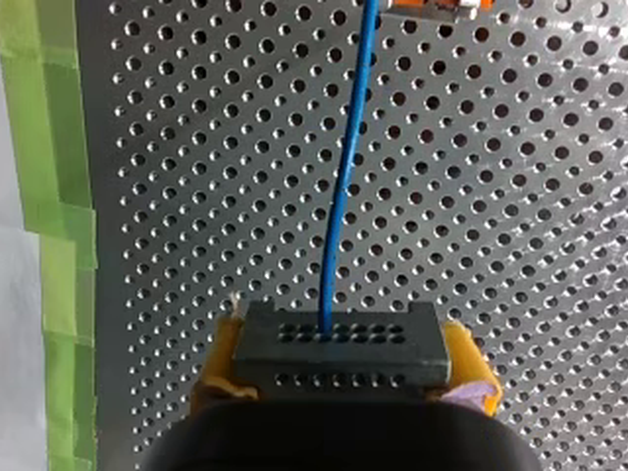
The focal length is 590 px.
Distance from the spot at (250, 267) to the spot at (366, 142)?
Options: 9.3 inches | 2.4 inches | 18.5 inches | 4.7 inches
4.7 inches
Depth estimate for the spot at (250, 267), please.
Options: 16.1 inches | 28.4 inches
16.1 inches
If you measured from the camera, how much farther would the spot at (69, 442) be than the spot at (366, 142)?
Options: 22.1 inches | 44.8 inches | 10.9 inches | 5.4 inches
5.4 inches
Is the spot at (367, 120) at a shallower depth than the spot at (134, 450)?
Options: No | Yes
Yes
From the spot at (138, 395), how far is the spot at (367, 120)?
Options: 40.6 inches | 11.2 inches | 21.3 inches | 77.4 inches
11.2 inches
